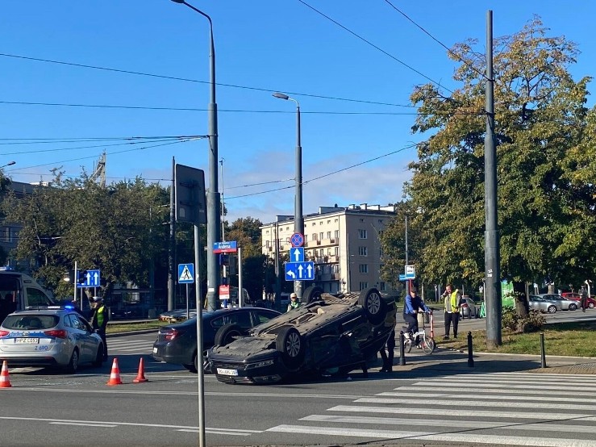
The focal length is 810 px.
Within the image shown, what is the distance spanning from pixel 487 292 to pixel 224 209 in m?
58.6

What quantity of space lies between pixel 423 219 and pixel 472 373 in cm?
1626

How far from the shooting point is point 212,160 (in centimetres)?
2362

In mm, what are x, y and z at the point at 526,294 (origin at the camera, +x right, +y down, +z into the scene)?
(8954, 2769, 31560)

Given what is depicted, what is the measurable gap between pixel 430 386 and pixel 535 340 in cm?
1000

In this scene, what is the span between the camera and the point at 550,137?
28590 mm

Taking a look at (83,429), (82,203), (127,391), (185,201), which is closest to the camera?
(185,201)

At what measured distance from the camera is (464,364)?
65.3ft

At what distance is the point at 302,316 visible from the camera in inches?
669

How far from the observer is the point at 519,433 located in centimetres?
964

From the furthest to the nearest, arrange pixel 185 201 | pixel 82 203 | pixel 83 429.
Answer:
pixel 82 203 → pixel 83 429 → pixel 185 201

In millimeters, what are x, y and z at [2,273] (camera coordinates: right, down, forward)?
(-8428, 1436, 23158)

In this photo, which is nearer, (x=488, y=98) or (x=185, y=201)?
(x=185, y=201)

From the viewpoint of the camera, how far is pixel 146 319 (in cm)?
6333

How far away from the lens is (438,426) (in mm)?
10354

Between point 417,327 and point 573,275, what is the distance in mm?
8931

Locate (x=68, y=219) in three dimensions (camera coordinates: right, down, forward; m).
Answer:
(-16.17, -0.26, 57.15)

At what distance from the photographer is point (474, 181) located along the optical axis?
30783mm

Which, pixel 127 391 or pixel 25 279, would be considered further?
pixel 25 279

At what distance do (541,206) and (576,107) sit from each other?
185 inches

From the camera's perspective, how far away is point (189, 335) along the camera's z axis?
18481mm

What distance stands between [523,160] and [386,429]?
64.3 ft

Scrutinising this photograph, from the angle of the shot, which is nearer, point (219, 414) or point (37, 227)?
point (219, 414)
